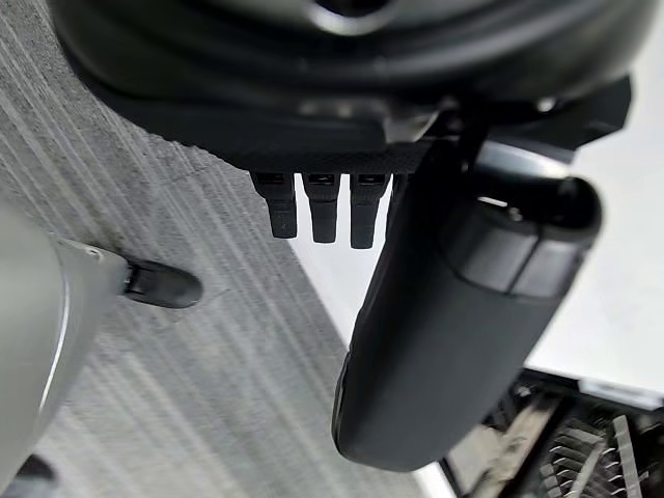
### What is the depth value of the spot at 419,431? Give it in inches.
2.6in.

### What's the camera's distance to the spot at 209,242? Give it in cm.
57.9cm.

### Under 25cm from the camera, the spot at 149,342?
No.

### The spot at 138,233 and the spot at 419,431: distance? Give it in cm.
60.0cm.

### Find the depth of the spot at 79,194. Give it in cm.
48.7cm.

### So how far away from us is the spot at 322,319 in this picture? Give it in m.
0.691m.

